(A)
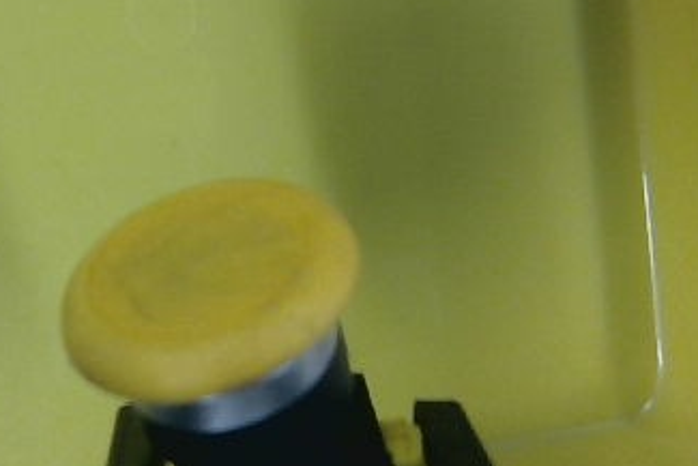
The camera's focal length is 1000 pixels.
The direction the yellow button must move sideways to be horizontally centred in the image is right.
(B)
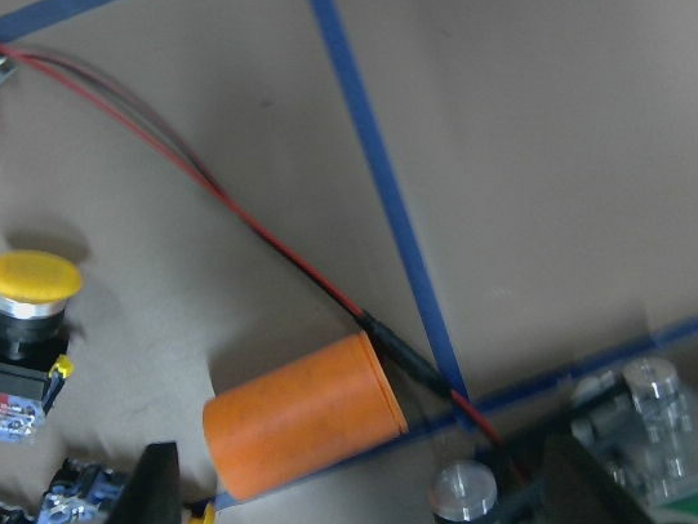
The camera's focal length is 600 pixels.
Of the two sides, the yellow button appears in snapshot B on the left.
